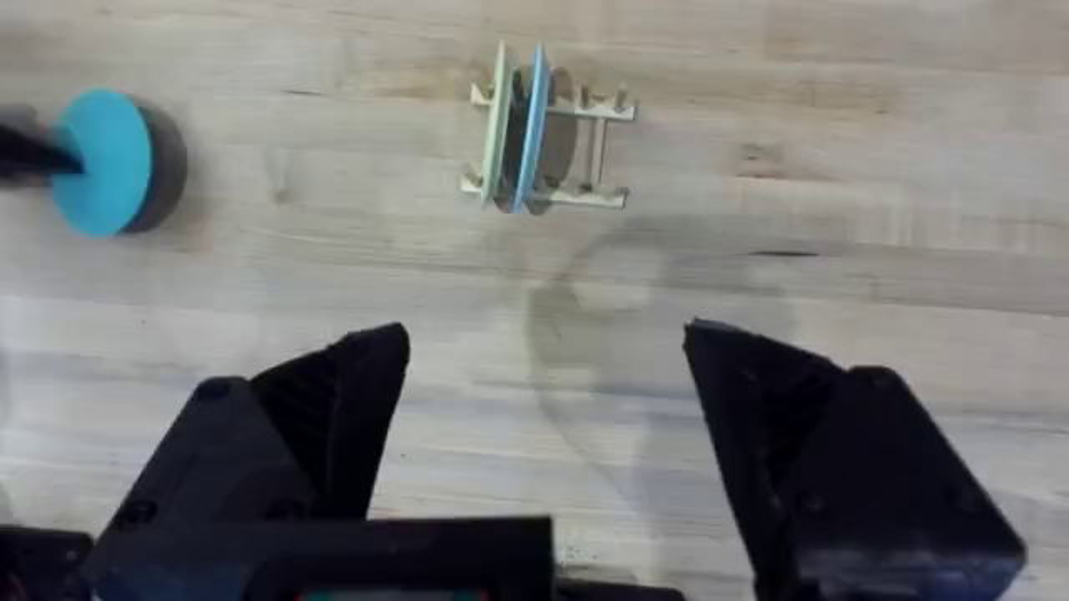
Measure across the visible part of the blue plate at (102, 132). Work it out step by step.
Actual size ≈ 11.6 cm
Opposite edges: (97, 236), (108, 91)
Apparent size = sqrt((108 - 97)^2 + (236 - 91)^2) = 145 px
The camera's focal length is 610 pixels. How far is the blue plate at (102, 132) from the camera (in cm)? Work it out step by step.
Distance = focal length * actual size / apparent size = 610 * 11.6 / 145 = 48.8 cm
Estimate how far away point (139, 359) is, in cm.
50.8
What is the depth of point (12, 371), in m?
0.513
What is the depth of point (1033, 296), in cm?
47.3
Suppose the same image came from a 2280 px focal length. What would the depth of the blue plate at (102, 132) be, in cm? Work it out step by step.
Distance = focal length * actual size / apparent size = 2280 * 11.6 / 145 = 182.4 cm
